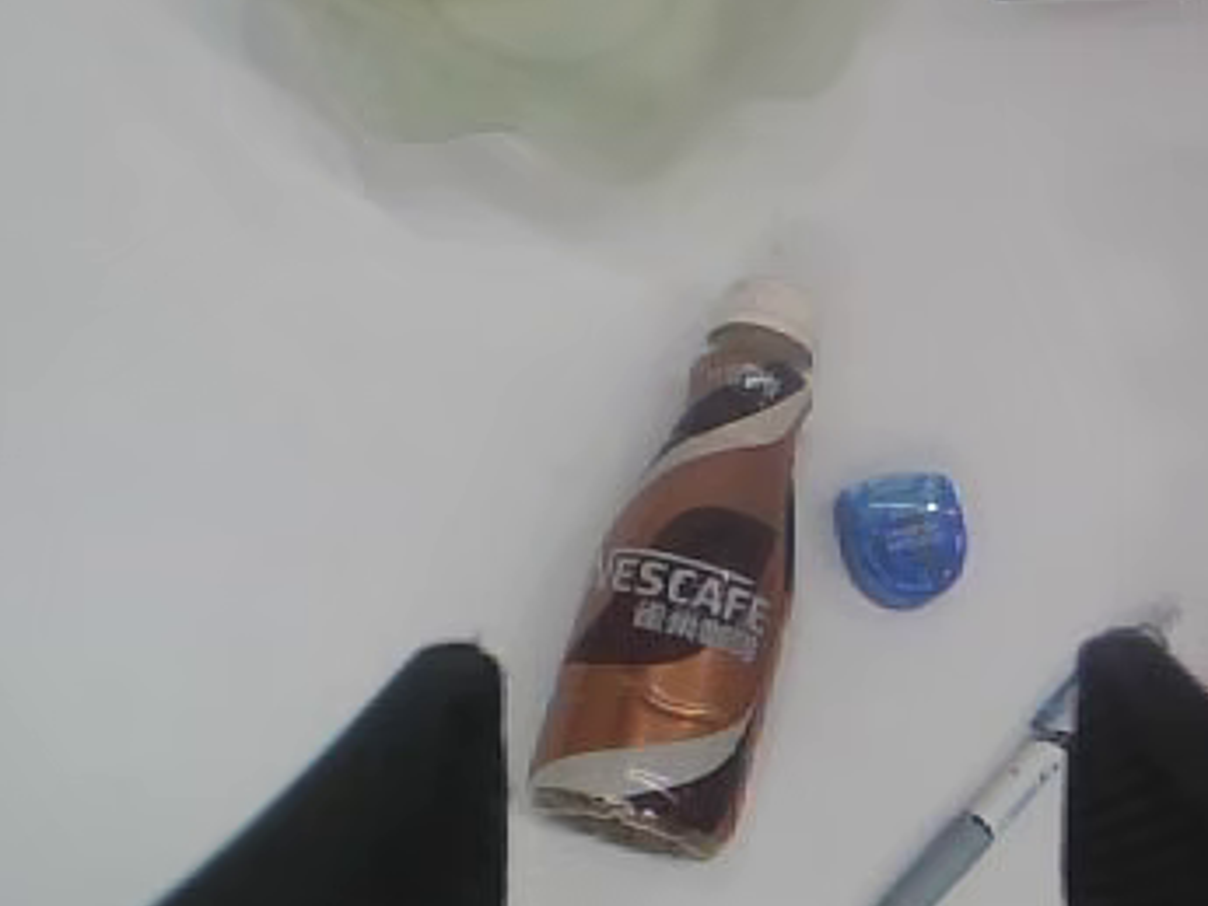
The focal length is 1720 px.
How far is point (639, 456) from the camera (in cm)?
52.9
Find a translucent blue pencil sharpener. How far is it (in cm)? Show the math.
Location: (901, 526)
Opposite edges: (890, 478), (917, 608)
Span in the image = √((917 - 890)² + (608 - 478)²) = 133 px
True span ≈ 4.0 cm
Depth = focal length · true span / span in the image = 1720 · 4.0 / 133 = 51.7 cm
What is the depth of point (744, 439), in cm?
48.8
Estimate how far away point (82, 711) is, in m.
0.47
